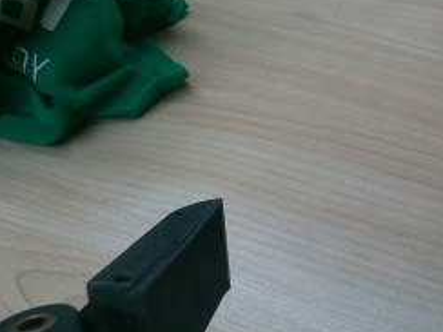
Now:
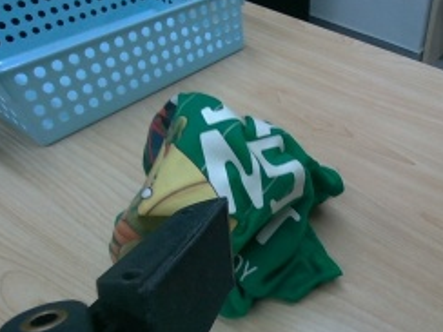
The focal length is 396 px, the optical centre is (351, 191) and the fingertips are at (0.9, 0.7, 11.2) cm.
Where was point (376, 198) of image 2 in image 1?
[239, 9]
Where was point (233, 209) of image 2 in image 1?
out of view
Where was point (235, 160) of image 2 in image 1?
out of view
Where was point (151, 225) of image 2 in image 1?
out of view
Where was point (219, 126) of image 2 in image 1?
out of view
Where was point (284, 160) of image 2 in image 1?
out of view
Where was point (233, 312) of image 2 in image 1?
[44, 131]
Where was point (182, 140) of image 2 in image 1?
out of view
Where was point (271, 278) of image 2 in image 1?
[87, 83]
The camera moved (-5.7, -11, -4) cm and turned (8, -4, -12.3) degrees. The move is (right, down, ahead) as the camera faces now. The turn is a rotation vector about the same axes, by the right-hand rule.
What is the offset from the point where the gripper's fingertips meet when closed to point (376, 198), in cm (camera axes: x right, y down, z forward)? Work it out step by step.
Match in image 1: (239, 9)
Lens distortion: small
Corrected for the turn = (239, 9) rotated by (-8, 4, 12.3) degrees = (306, 59)
Shift in y = 59 − 198 = -139 px
Pixels from centre = 59 − 191 = -132 px
Depth = (focal length × move down − pixels from centre × move ahead) ÷ shift = (396 × (-11) − (-132) × (-4)) ÷ (-139) = (-4356 − 528) ÷ (-139) = -4884 ÷ (-139) = 35.1 cm
Right of the camera = (x − centre x) × depth ÷ focal length = (376 − 351) × 35.1 ÷ 396 = 2.2 cm
Down from the camera = (y − centre y) × depth ÷ focal length = (198 − 191) × 35.1 ÷ 396 = 0.6 cm
From the fingertips = (right, down, depth) − fingertips = (2.2, 0.6, 35.1) − (0.9, 0.7, 11.2) = (1.3, -0.1, 23.9) cm
Between the fingers? no
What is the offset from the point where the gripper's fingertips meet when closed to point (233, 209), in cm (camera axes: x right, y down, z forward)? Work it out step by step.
Match in image 1: out of view, so can't triangulate
Depth ≈ 20.7 cm
Right of the camera = (x − centre x) × depth ÷ focal length = (233 − 351) × 20.7 ÷ 396 = -6.2 cm
Down from the camera = (y − centre y) × depth ÷ focal length = (209 − 191) × 20.7 ÷ 396 = 0.9 cm
From the fingertips = (right, down, depth) − fingertips = (-6.2, 0.9, 20.7) − (0.9, 0.7, 11.2) = (-7.1, 0.2, 9.5) cm
Between the fingers? no
